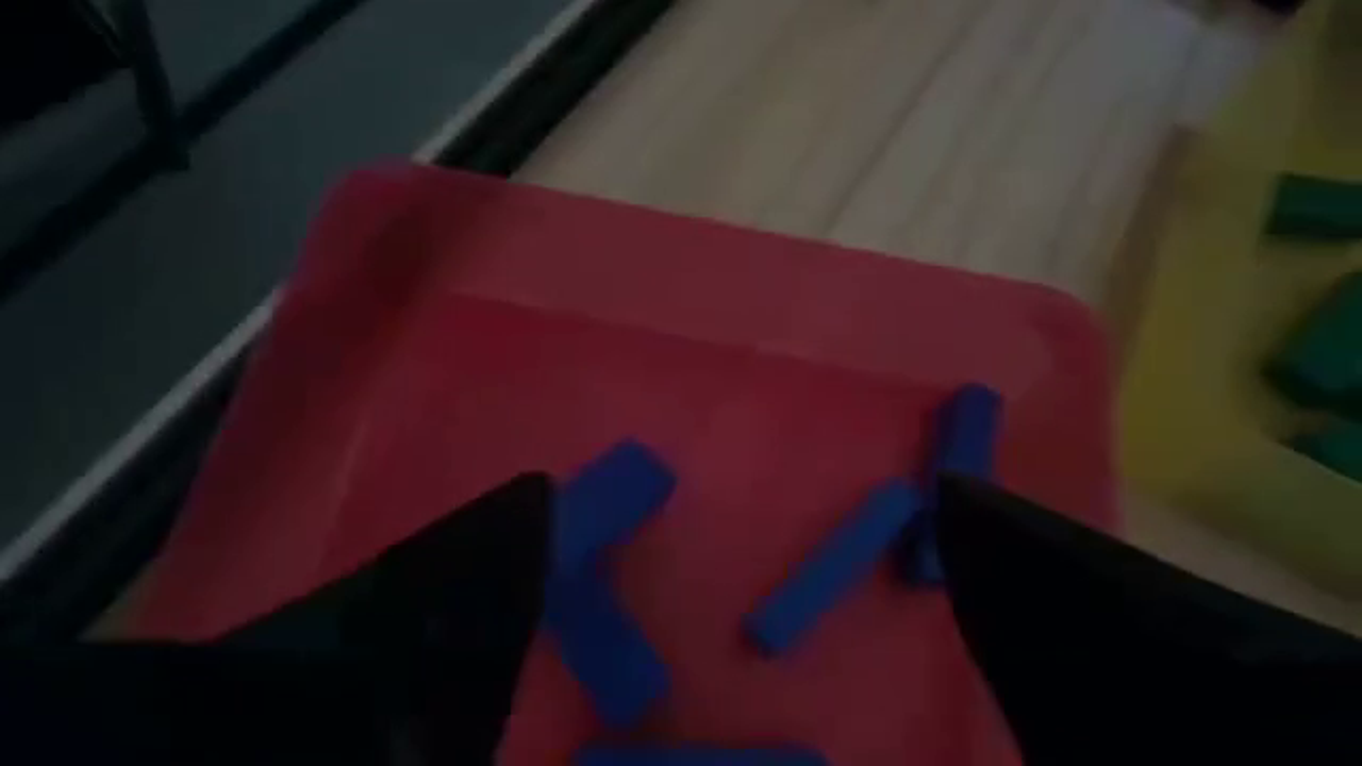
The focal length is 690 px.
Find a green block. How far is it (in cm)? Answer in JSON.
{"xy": [1316, 205], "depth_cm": 31.4}
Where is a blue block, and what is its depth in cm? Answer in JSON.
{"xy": [843, 560], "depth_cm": 22.5}
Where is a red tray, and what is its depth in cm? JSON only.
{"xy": [522, 322], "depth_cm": 27.6}
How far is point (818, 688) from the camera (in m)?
0.233
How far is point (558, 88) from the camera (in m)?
0.310
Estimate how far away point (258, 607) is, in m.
0.214
